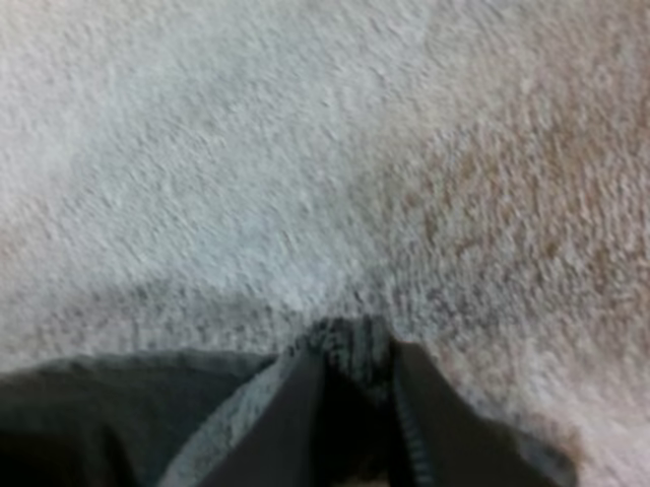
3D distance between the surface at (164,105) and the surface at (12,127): 75 millimetres
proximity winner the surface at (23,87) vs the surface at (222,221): the surface at (222,221)
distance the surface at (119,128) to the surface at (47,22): 55 millimetres
